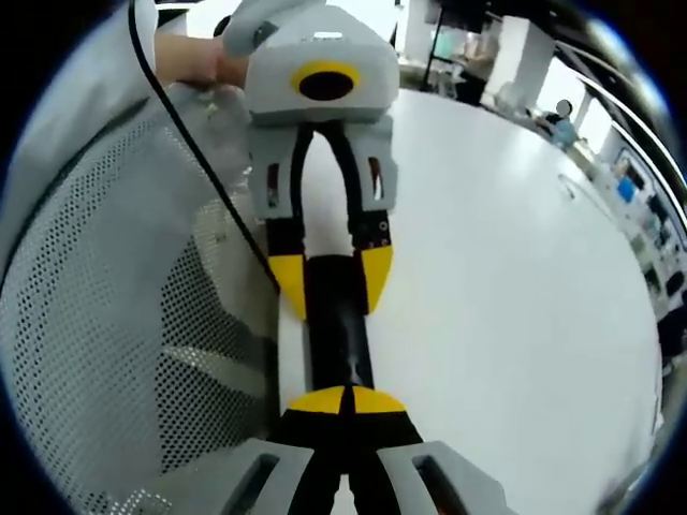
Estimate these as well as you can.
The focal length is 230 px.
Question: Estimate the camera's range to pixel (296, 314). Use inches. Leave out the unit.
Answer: 6.3

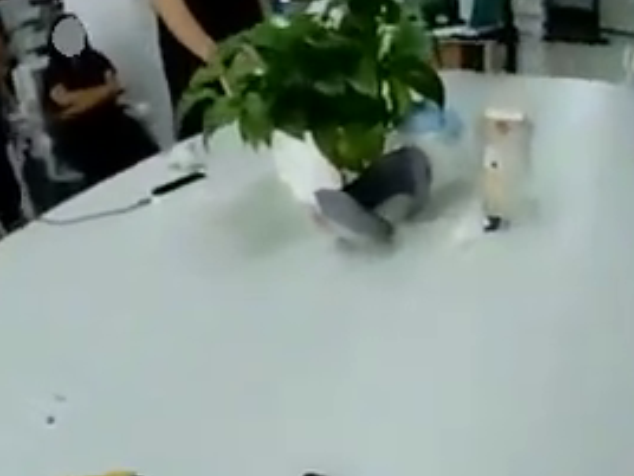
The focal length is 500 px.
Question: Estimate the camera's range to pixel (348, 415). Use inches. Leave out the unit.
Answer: 16.3

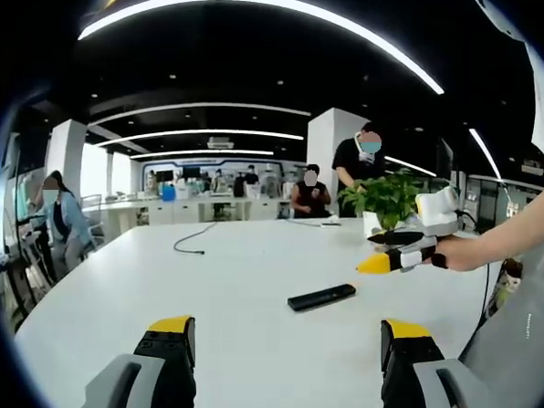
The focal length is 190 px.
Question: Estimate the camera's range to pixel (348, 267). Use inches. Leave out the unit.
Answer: 19.4

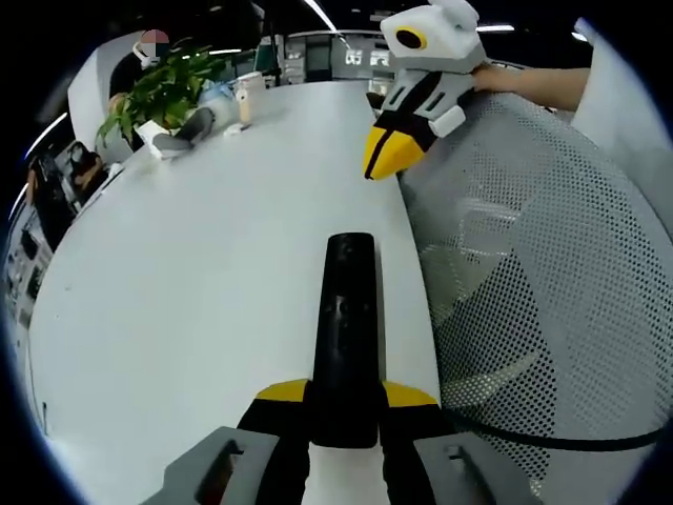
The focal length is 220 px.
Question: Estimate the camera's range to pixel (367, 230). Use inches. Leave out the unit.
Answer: 7.9

